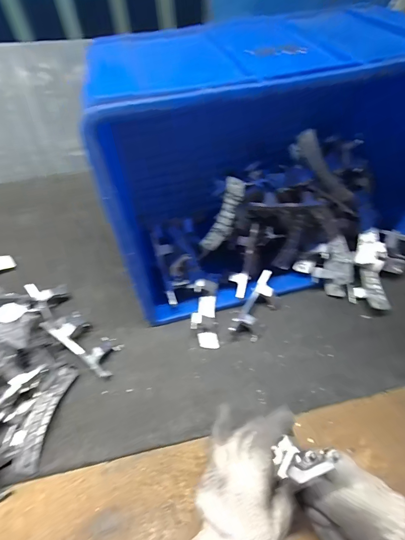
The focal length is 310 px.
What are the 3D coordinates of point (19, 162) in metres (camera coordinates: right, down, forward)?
(-0.523, -0.308, 0.887)

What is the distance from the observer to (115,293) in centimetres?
65.9

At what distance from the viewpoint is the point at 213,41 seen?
474mm

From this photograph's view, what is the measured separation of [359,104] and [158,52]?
33.1cm

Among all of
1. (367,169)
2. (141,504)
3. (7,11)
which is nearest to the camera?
(141,504)

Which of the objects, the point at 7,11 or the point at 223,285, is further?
the point at 7,11

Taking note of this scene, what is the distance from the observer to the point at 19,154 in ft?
2.88

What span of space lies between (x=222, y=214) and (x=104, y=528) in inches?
20.66

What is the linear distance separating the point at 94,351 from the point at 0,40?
0.77 metres

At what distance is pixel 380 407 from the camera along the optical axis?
0.48 metres

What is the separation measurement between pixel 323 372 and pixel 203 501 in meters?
0.31

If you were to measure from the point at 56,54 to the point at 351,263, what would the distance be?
848mm

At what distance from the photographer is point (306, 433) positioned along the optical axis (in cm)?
47.3

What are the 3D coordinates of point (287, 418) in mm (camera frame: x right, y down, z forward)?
(89, 157, 326)

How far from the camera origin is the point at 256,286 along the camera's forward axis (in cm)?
60.5

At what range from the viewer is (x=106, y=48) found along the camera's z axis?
457mm

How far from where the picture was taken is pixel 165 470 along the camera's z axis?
45.0cm

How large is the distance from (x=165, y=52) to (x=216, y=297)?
41.6 centimetres

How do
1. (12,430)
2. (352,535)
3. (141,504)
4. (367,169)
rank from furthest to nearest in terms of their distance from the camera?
1. (367,169)
2. (12,430)
3. (141,504)
4. (352,535)

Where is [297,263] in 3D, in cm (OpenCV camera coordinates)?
(19.2, -1.4, 62.6)

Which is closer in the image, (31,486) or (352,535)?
(352,535)

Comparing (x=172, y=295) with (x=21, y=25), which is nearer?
(x=172, y=295)

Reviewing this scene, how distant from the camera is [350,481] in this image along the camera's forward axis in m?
0.33
